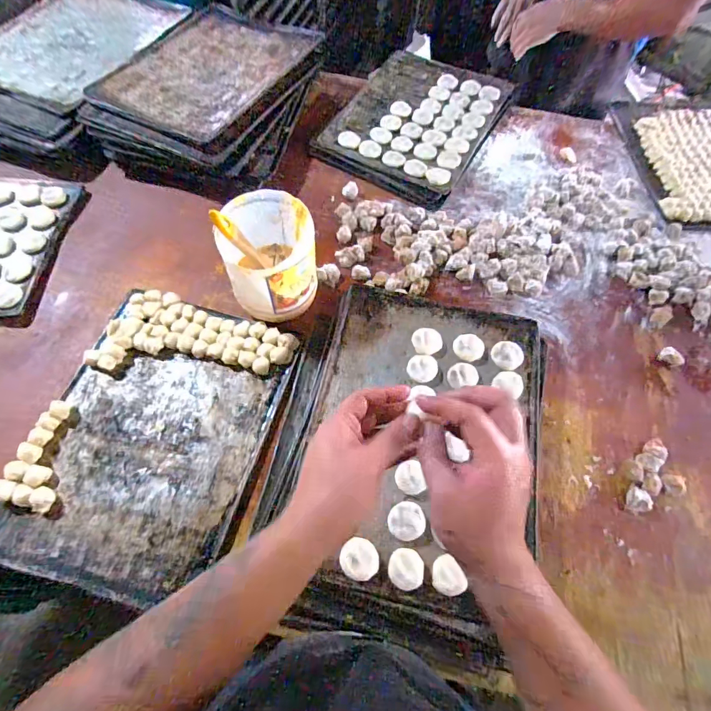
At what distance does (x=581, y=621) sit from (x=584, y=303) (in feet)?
1.737

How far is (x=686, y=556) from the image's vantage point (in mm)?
573

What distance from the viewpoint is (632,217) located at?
86.9 centimetres

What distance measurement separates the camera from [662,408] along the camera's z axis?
687 millimetres

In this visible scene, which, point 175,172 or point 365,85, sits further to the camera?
point 365,85

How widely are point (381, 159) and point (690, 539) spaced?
0.880 meters

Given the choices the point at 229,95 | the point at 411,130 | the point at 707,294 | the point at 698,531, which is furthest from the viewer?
the point at 411,130

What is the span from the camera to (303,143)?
910 millimetres

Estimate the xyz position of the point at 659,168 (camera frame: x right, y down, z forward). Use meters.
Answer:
(0.712, -0.439, 0.951)

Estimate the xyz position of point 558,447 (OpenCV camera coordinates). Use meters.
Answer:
(0.323, 0.146, 0.646)

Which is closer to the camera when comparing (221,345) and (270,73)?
(221,345)

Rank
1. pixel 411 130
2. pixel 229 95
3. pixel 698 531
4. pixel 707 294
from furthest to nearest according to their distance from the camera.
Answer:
pixel 411 130
pixel 229 95
pixel 707 294
pixel 698 531

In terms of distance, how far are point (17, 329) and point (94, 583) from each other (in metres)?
0.458

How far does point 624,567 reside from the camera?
570 millimetres

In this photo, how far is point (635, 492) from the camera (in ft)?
1.989

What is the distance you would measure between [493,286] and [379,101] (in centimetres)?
58.0

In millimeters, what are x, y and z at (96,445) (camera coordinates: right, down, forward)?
(-390, 136, 611)

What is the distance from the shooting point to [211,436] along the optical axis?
0.625m

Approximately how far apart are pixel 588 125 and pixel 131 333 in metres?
1.173

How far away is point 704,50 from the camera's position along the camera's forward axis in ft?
5.745

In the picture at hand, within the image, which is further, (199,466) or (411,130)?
(411,130)

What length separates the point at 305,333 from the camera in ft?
2.257

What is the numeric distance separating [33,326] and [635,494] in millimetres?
1021
